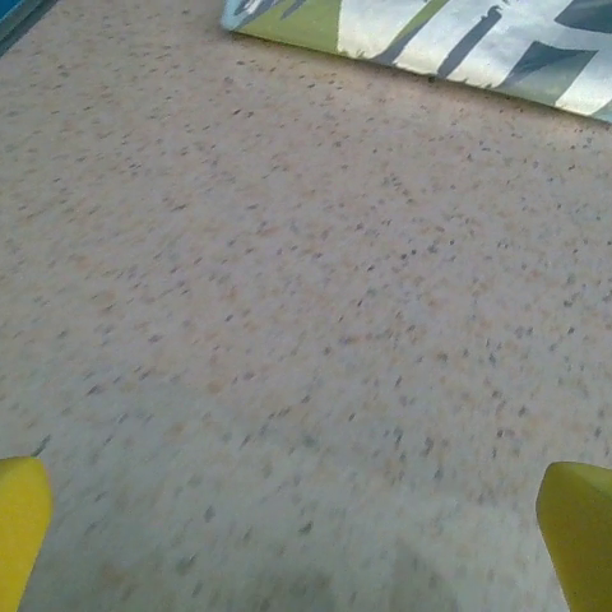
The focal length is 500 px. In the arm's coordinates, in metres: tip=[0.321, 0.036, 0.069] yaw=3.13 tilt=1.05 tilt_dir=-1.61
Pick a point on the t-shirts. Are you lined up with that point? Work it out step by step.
T-shirts: at (478, 45)
Spot straight below the gripper: (285, 535)
Error right in the image ≈ 0.090 m
Error up in the image ≈ 0.210 m
Image right, in the arm's axes = (cos(yaw), sin(yaw)) = (cos(3.13), sin(3.13)) = (-1.000, 0.012)
Image up, in the arm's axes = (-sin(yaw), cos(yaw)) = (-0.012, -1.000)
Move = error right × image right + error up × image up = 0.090 × (-1.000, 0.012) + 0.210 × (-0.012, -1.000) = (-0.093, -0.209) m
Goal = tip + move = (0.321, 0.036) + (-0.093, -0.209) = (0.228, -0.173) m
Distance to move = √((-0.093)² + (-0.209)²) = 0.229 m
Lined up (within 0.02 m)? 0.229 ≥ 0.02, so no
